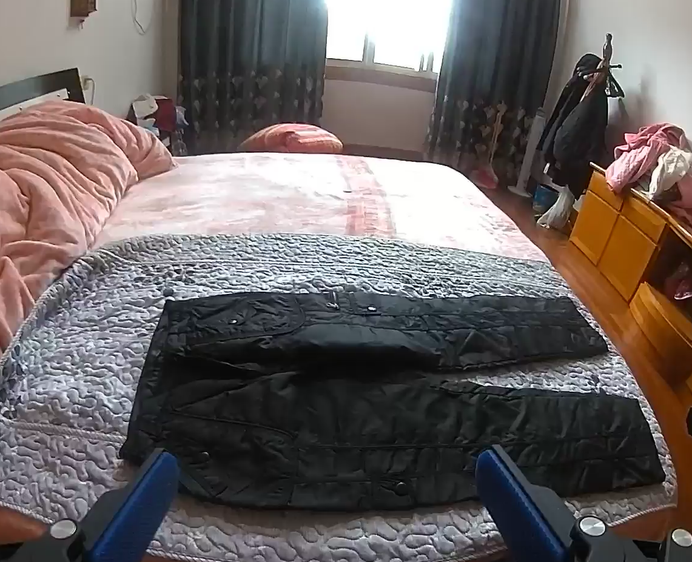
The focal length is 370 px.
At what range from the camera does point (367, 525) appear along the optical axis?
0.40 metres

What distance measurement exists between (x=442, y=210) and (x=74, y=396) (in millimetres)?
1203

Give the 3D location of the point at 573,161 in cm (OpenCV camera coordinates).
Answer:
(174.4, -98.9, 238.9)

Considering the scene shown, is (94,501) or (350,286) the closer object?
(94,501)

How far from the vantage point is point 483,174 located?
11.814ft

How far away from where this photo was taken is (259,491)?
0.41 meters

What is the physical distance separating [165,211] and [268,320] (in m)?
0.67

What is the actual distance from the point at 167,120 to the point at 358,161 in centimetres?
159.2

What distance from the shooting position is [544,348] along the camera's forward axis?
2.271 feet

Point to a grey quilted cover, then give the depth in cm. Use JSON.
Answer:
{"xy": [60, 390], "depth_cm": 47.9}

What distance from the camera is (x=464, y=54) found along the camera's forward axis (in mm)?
2976

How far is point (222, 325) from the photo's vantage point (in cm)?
62.2

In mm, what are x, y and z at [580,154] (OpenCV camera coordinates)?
(1774, -1033, 2325)

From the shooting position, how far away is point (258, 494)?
1.319 ft

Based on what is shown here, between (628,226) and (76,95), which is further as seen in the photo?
(628,226)

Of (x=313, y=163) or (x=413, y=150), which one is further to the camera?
(x=413, y=150)

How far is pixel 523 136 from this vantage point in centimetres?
343.1

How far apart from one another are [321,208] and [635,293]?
210.5 cm
